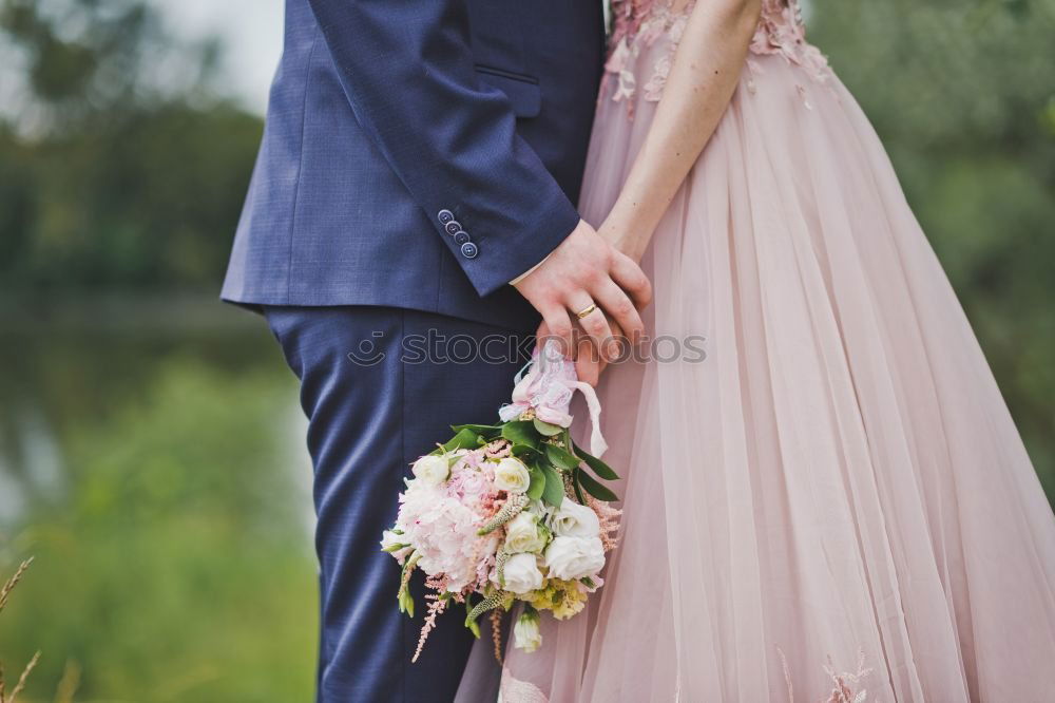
Distance of the bridal bouquet from the lens? Round it. Answer in a sentence.
Answer:
The depth is 1.3 m.
For this image, determine the depth of the ribbon tail. Round it. Tell me briefly.
Answer:
Somewhere near 1.3 m.
Work out how far point column 482, row 269 is from the camera's viewpoint. Round it. Answer in a sentence.
Answer:
I'd say 1.3 m.
If you measured straight from the bridal bouquet at column 511, row 509 to point column 701, row 283 with a ruler, what would you get? Round it. Tell me briefly.
Answer:
roughly 0.3 m
What's the distance to point column 476, row 250 from the camera position? Round it. Tell me briefly.
Answer:
Maybe 1.3 m.
Depth of point column 837, row 383 from the viewer? Round it. Answer in a sentence.
Answer:
I'd say 1.3 m.
How far off is point column 701, row 283 from whoever took this picture? Round it. Answer in a sentence.
Answer:
I'd say 1.4 m.
